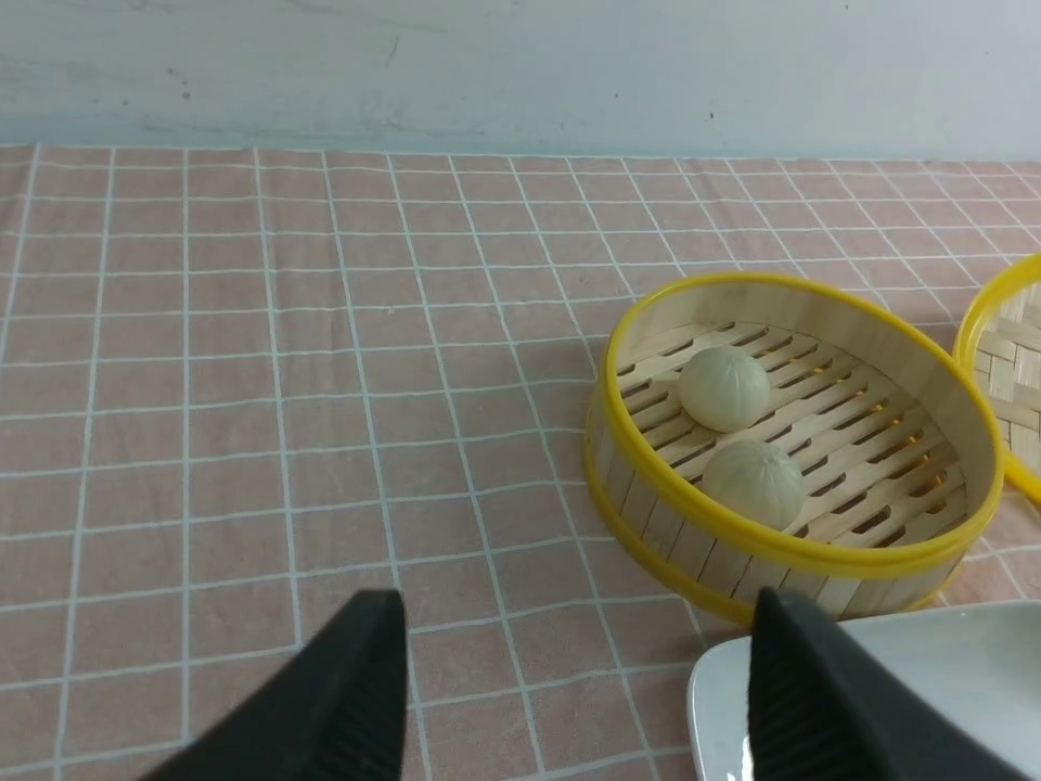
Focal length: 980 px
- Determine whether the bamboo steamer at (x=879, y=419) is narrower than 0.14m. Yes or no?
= No.
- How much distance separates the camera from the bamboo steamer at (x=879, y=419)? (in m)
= 0.596
